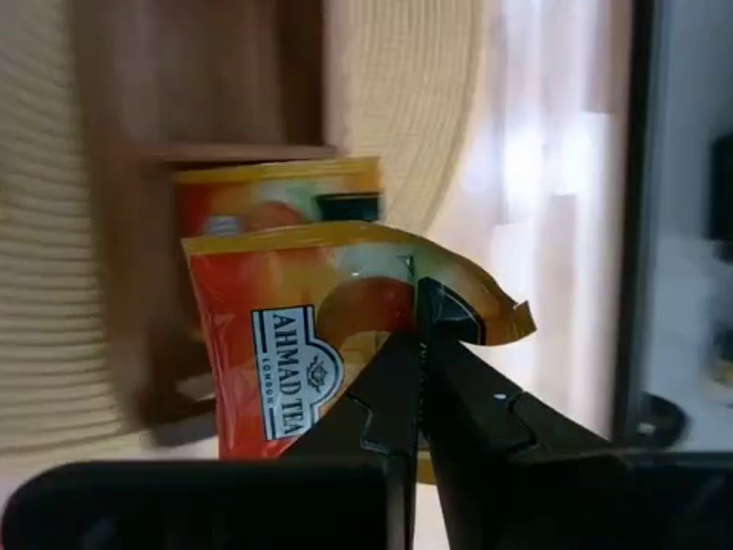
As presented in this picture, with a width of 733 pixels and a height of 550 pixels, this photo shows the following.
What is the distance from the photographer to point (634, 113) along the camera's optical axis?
34.7 centimetres

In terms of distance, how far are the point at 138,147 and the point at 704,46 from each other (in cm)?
260.5

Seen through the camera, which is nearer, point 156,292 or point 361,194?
point 361,194

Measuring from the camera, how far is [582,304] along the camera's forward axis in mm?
354

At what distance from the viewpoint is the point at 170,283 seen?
19.1 cm

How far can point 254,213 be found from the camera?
16.4 cm

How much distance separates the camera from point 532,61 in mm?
291

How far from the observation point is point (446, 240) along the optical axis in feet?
0.90

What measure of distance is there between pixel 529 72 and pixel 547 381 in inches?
8.02

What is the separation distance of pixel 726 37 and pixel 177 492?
2.88 m

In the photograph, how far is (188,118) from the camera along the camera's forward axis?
182mm

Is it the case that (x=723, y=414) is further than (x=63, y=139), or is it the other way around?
(x=723, y=414)

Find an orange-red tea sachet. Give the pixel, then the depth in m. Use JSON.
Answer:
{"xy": [283, 367], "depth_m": 0.110}

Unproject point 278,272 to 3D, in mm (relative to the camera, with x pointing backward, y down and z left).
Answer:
(-111, -1, 19)

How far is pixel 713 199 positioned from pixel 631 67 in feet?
7.95

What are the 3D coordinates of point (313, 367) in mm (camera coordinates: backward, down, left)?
(-110, 20, 12)

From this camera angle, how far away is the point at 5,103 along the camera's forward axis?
0.521 feet

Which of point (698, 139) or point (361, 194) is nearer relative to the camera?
point (361, 194)
